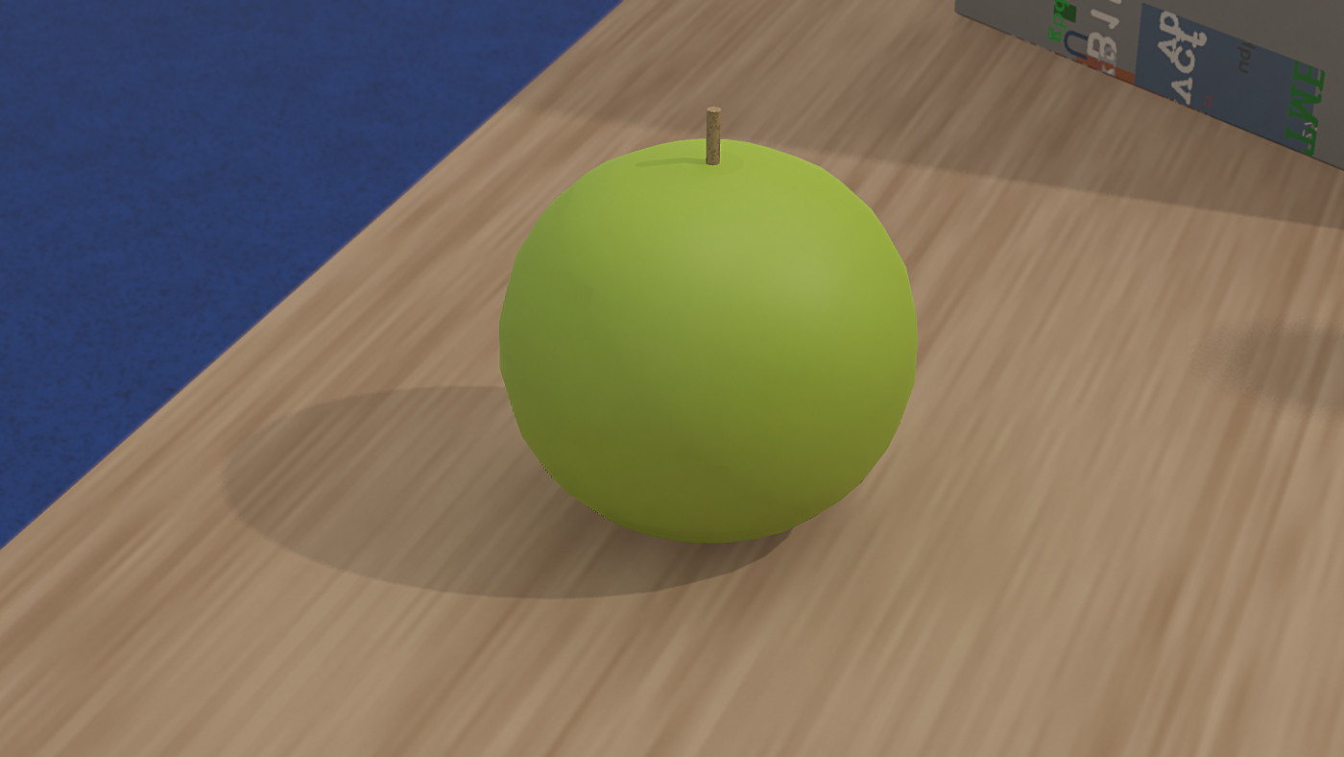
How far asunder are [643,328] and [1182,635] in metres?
0.11

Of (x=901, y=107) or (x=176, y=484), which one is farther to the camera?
(x=901, y=107)

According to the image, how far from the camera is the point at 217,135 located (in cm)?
305.0

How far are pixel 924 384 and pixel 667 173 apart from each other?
10.4 centimetres

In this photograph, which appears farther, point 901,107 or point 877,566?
point 901,107

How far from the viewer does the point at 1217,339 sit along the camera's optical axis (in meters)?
0.58

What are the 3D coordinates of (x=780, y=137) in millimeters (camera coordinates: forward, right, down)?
(677, 27, -60)

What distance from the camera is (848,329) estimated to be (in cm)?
47.0

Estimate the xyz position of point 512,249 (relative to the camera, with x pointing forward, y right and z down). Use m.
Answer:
(0.617, -0.036, -0.029)

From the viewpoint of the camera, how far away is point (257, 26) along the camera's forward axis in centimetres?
335.9

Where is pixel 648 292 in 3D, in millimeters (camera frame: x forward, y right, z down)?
(464, -4, -15)

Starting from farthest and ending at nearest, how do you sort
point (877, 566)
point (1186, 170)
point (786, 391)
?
point (1186, 170) → point (877, 566) → point (786, 391)

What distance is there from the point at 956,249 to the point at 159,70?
2.71m

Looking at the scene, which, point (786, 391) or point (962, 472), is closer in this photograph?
point (786, 391)

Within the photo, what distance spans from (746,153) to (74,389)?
2102 millimetres

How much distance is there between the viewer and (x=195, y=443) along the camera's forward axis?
21.07 inches

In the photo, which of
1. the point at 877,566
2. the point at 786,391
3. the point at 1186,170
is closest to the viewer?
the point at 786,391

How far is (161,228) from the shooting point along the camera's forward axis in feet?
9.29

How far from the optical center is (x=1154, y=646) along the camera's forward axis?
1.563 feet

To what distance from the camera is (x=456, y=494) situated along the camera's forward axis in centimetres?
51.9

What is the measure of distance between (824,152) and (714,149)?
0.19m

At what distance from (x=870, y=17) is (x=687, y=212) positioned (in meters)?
0.30

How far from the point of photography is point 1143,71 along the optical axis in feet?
2.32
